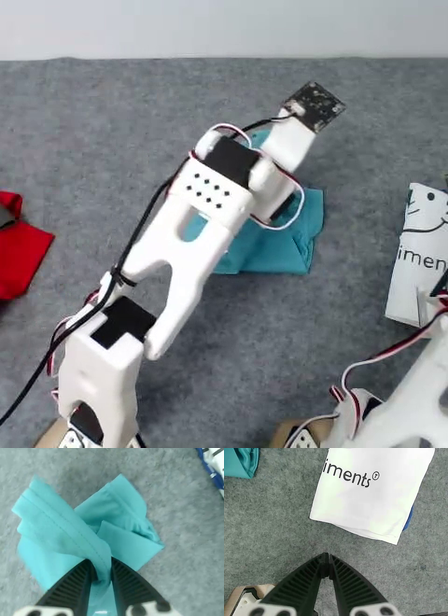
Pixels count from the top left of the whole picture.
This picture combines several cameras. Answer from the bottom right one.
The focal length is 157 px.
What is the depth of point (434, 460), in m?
0.28
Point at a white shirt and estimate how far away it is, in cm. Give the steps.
Pixel: (371, 494)
Edges: (322, 468), (415, 497)
Apparent size = √((415 - 322)² + (497 - 468)²) = 97 px
True size ≈ 13.9 cm
Distance from the camera = focal length × true size / apparent size = 157 × 13.9 / 97 = 22.5 cm
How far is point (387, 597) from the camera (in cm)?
29.9
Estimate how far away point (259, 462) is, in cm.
22.6
